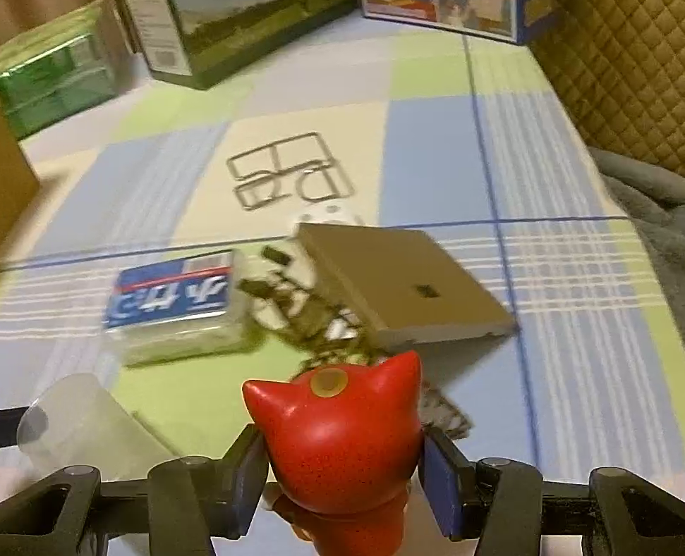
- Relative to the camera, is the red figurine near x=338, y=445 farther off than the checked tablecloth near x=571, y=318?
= No
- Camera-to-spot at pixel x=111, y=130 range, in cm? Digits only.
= 53.1
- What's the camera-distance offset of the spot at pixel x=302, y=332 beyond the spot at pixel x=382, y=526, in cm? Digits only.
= 13.5
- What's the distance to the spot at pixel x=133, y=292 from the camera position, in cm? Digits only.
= 28.9
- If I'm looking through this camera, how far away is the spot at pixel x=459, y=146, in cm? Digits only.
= 38.8
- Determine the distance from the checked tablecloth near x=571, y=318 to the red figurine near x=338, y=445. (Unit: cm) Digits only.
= 19.0
